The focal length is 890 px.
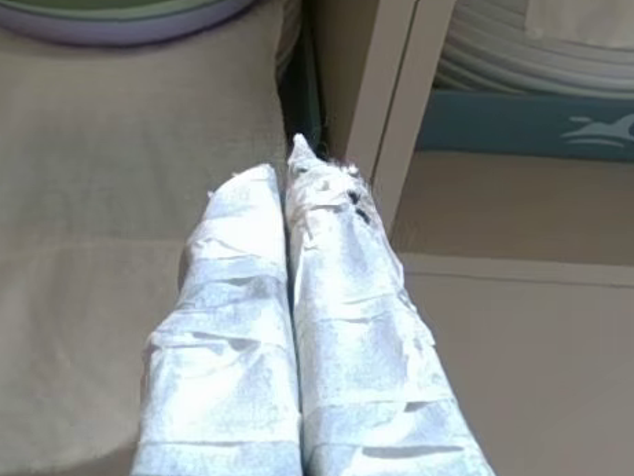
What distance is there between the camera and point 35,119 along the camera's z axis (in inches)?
16.05

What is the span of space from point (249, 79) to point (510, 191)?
0.169 m

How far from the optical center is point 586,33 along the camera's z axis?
0.475m

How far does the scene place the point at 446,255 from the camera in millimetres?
468

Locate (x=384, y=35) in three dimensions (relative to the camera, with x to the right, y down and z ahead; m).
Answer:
(0.025, -0.079, 0.354)

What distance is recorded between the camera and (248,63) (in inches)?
16.81

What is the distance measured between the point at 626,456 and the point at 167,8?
1.379 ft

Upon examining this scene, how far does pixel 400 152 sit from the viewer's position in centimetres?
40.3

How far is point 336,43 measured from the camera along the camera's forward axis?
421 millimetres

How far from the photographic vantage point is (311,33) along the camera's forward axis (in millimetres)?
477

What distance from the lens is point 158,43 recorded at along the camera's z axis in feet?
1.389

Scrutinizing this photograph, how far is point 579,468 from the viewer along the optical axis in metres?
0.614

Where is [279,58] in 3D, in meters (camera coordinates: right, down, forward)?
(-0.020, -0.092, 0.458)

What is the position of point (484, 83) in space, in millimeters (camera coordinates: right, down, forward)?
(90, -85, 500)

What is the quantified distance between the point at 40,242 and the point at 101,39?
10.1 cm

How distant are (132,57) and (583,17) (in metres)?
0.229

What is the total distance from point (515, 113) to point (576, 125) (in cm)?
3.8
